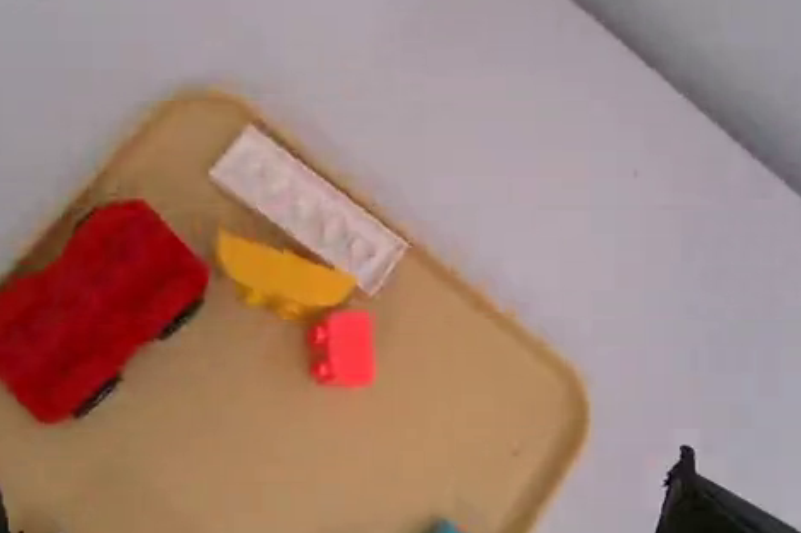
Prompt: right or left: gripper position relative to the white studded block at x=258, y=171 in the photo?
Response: Right

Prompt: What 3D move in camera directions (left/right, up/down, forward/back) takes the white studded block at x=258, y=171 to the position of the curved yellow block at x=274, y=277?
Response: Right: 0 inches, down: 2 inches, back: 1 inch

